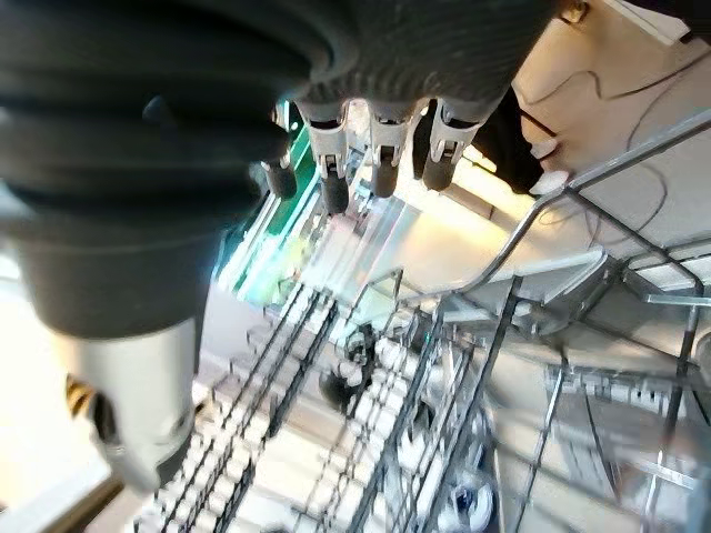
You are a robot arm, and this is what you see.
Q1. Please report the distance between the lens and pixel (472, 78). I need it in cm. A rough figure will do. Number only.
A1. 7

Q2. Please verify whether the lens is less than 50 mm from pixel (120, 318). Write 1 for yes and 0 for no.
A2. 0

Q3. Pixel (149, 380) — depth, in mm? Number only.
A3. 86

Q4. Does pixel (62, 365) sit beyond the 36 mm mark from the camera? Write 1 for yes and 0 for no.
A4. 1

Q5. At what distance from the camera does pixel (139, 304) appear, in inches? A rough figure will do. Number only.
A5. 3

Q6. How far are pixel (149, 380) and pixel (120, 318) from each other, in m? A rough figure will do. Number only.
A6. 0.02

